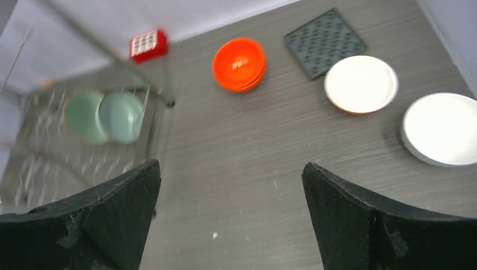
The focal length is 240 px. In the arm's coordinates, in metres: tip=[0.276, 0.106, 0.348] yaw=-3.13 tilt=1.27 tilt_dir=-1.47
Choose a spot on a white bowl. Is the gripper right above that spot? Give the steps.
White bowl: at (439, 122)
Spot straight below the gripper: (284, 213)
Offset right in the picture ≈ 0.260 m
Offset up in the picture ≈ 0.126 m
Picture right, in the arm's axes = (cos(yaw), sin(yaw)) = (cos(-3.13), sin(-3.13)) = (-1.000, -0.012)
Picture up, in the arm's axes = (-sin(yaw), cos(yaw)) = (0.012, -1.000)
Move = offset right · picture right + offset up · picture up = 0.260 · (-1.000, -0.012) + 0.126 · (0.012, -1.000) = (-0.258, -0.129) m
Target = tip + move = (0.276, 0.106) + (-0.258, -0.129) = (0.018, -0.023) m
Distance to move = √((-0.258)² + (-0.129)²) = 0.288 m
Lined up (within 0.02 m)? 0.288 ≥ 0.02, so no
